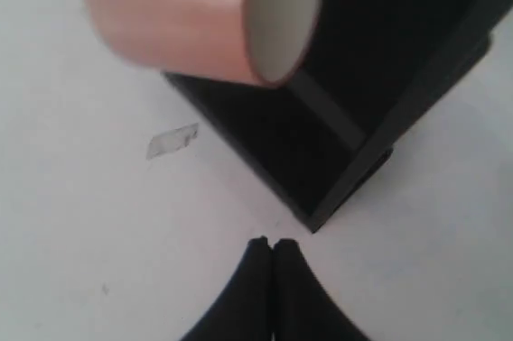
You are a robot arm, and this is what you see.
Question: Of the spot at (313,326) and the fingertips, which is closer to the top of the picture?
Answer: The fingertips

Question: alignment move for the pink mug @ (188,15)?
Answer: Left by 1.3 inches, then up by 2.4 inches

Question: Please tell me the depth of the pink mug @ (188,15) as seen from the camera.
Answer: Roughly 7.2 inches

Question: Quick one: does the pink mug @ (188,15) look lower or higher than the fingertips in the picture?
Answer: Higher

